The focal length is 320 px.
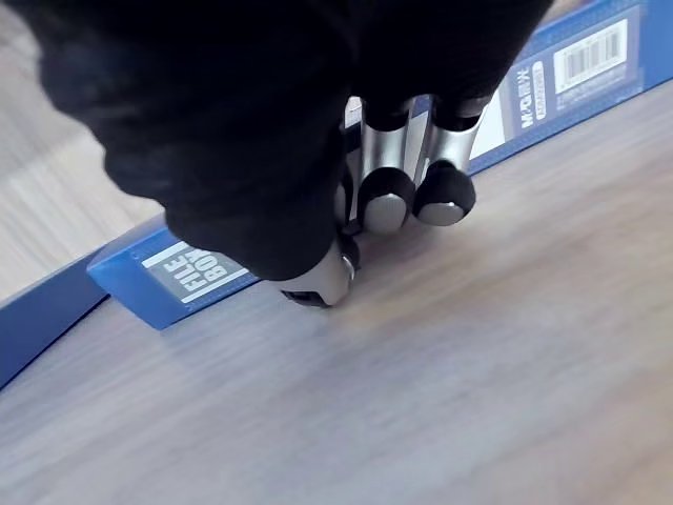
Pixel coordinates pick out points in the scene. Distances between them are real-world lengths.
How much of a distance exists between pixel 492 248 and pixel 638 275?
0.037m

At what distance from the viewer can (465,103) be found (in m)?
0.095

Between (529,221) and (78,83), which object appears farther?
(529,221)

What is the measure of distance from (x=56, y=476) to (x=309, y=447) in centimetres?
9.6

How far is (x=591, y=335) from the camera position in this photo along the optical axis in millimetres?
70

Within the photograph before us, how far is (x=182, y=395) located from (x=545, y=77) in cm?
19.3

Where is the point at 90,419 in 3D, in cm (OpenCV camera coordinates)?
(-9.3, 6.1, 12.3)

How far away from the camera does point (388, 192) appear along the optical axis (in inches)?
4.37

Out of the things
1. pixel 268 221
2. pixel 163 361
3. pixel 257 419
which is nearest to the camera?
pixel 268 221

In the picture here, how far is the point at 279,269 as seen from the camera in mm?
85

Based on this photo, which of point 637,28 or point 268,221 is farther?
point 637,28

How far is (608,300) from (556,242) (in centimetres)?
2.6

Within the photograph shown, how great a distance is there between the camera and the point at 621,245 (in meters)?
0.084

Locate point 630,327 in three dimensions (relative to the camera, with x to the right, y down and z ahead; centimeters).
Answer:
(6.4, 1.3, 6.6)

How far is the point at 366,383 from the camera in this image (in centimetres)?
8.6

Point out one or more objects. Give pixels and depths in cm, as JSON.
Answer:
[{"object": "blue folder", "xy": [573, 85], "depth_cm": 13.7}, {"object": "wooden shelf", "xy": [421, 368], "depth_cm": 8.3}]

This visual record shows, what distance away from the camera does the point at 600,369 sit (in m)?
0.063

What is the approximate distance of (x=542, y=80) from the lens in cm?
13.3
